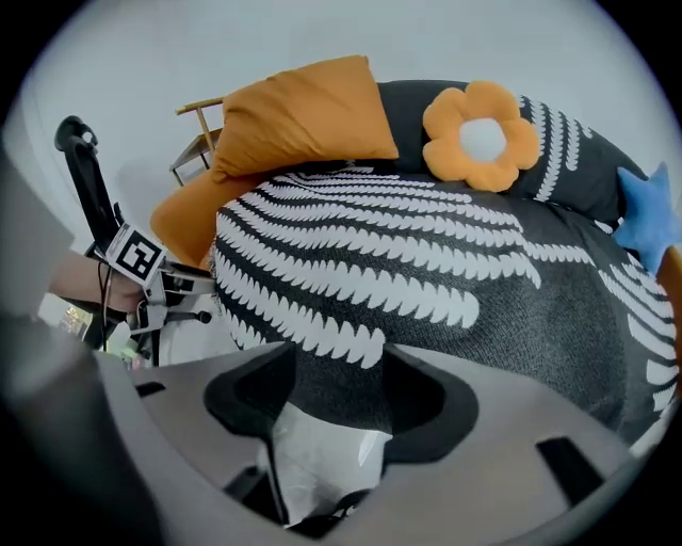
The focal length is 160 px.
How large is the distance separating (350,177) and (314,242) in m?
0.30

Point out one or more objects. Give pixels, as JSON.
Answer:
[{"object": "plump orange rectangular cushion", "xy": [303, 116]}, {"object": "blue star-shaped cushion", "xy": [651, 212]}]

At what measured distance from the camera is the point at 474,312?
13.5cm

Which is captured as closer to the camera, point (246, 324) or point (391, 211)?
point (246, 324)

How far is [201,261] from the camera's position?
1.168 ft

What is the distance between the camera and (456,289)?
0.501 ft

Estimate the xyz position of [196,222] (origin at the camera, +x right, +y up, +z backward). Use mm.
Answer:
(-387, 121, -327)

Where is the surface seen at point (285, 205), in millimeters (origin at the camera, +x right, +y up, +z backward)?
(-131, 142, -336)

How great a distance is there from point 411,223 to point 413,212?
34 millimetres

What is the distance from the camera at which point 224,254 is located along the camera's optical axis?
26.2cm

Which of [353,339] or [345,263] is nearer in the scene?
[353,339]

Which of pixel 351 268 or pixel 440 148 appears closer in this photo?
pixel 351 268

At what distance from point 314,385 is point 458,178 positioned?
19.91 inches

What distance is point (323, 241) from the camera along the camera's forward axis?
0.748ft

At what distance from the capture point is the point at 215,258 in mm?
273

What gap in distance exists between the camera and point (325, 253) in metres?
0.21

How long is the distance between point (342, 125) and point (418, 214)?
0.28 metres

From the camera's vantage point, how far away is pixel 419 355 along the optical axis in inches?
2.68
